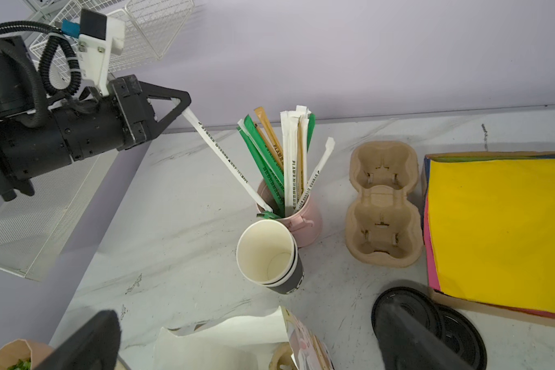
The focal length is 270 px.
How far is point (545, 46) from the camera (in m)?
0.424
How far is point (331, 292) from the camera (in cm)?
45.0
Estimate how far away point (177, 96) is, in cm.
35.4
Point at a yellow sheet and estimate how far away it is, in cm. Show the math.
Position in the image: (536, 244)
Edges: (534, 159), (534, 309)
Apparent size = 309 - 159 = 150 px
Real size ≈ 19.6 cm
Distance = focal length × real size / apparent size = 270 × 19.6 / 150 = 35.3 cm
